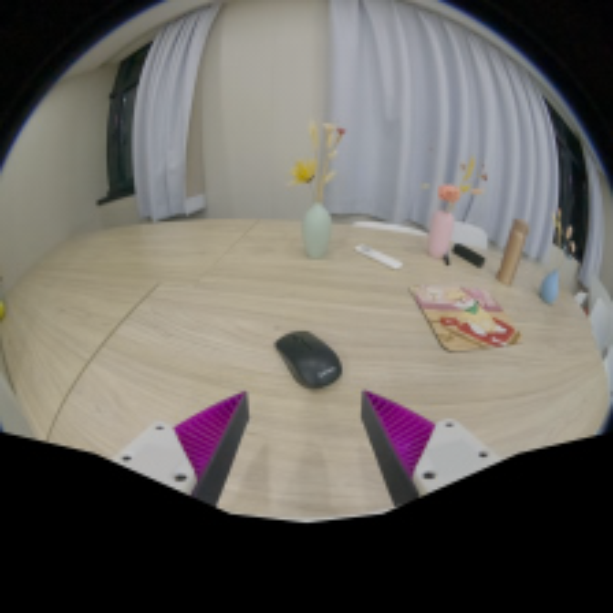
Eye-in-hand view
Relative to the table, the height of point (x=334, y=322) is 0 mm.
